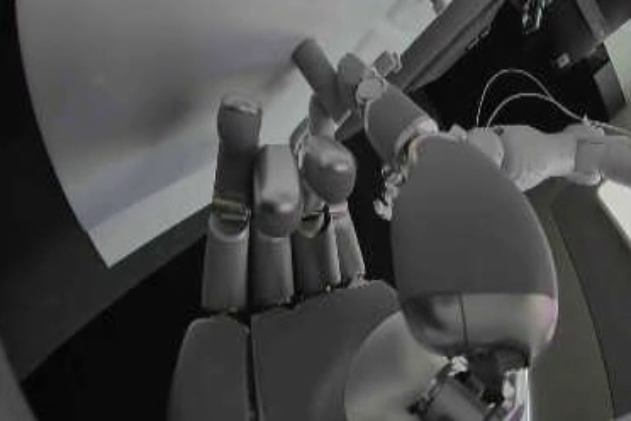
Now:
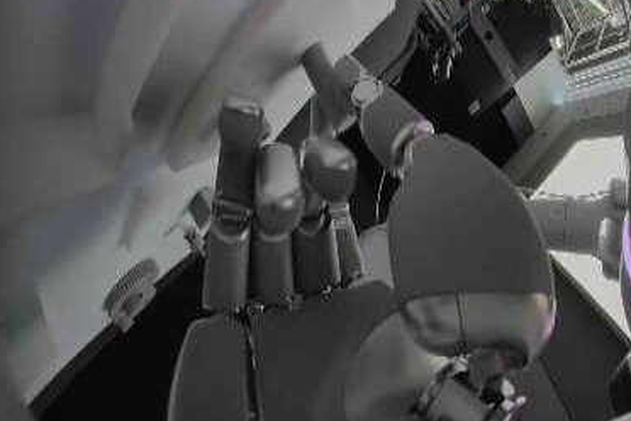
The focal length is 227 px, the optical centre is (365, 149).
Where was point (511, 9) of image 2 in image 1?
out of view
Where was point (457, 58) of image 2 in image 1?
[546, 8]
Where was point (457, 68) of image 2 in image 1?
[546, 19]
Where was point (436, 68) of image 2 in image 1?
[526, 19]
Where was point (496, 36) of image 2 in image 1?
out of view
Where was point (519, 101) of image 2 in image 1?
[612, 66]
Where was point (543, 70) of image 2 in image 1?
out of view
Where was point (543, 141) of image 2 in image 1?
out of view
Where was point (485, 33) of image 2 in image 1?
out of view
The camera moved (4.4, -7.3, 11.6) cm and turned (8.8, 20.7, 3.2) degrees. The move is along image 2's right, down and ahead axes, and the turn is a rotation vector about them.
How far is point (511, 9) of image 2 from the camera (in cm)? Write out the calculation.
In image 1: out of view, so can't triangulate
Estimated depth ≈ 85.2 cm
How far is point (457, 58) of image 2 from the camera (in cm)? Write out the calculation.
In image 1: (546, 8)
Lens distortion: too large to triangulate
Estimated depth ≈ 106.2 cm
